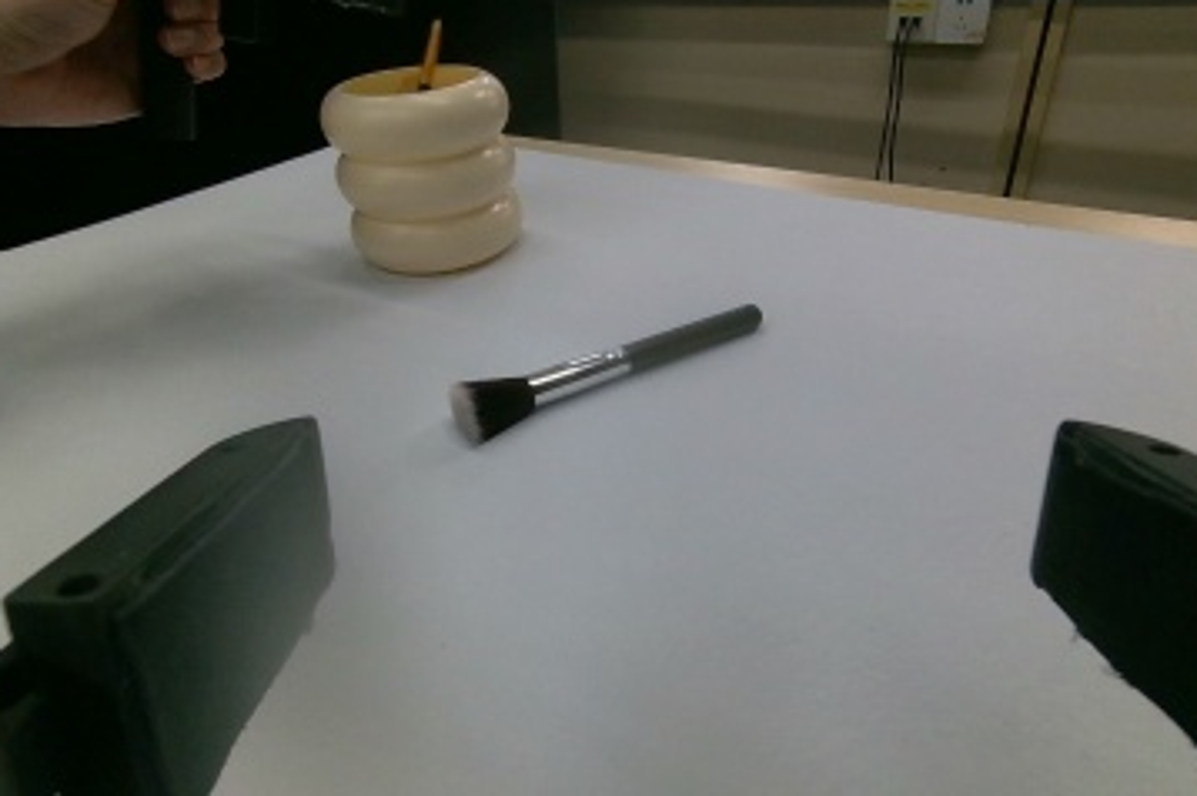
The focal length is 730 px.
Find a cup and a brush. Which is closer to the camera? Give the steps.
Cup: pixel (422, 172), depth ~ 38.2 cm
Brush: pixel (603, 372), depth ~ 30.7 cm
Depths: 30.7 < 38.2
Closer to the camera: brush
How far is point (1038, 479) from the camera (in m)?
0.244
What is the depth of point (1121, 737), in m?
0.170
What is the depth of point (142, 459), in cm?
28.9
